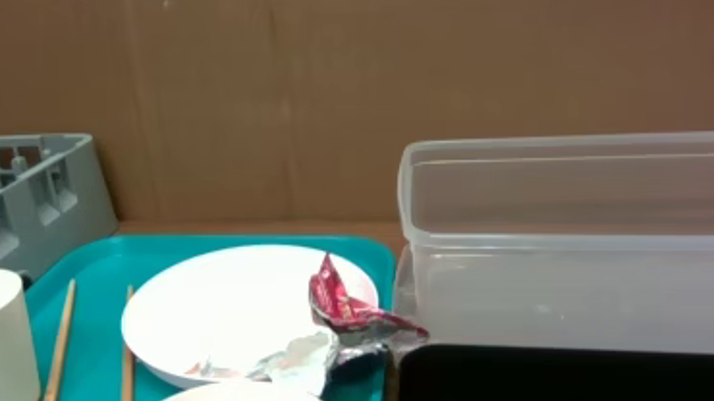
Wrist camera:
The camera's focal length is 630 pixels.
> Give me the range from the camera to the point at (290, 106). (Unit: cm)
60.8 cm
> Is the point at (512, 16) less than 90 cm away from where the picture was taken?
yep
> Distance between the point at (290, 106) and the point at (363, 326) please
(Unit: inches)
11.6 in
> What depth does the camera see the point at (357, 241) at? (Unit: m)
0.557 m
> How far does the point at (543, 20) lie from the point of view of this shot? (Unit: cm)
55.6 cm
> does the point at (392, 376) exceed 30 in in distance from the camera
nope
